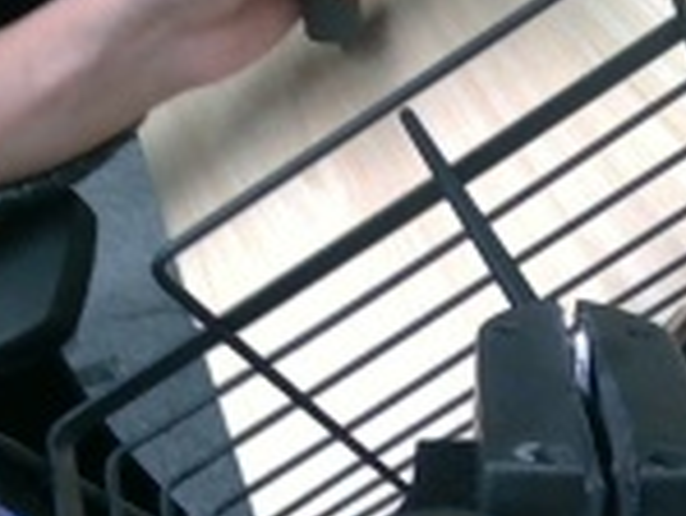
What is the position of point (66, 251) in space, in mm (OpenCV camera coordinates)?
(-108, -2, 417)

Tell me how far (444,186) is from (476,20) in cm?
24.0

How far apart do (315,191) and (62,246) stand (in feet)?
0.34

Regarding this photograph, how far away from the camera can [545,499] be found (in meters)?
0.08

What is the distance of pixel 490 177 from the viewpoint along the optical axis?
14.51 inches

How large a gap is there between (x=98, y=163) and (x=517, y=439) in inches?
14.83

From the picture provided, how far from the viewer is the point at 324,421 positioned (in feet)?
0.74

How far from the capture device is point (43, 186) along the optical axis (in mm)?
422

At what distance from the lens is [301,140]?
428 millimetres

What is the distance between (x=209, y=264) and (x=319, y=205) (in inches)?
2.10

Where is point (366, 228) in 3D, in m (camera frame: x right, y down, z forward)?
(0.005, -0.006, 0.200)

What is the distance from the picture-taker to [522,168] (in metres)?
0.36

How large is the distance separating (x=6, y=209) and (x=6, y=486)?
0.16 m

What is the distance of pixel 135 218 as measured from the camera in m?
1.46

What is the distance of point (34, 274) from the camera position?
1.353ft

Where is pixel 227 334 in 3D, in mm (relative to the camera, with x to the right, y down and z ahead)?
(-22, 15, 205)

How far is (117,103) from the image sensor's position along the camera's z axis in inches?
16.19

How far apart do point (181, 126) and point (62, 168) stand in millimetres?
66
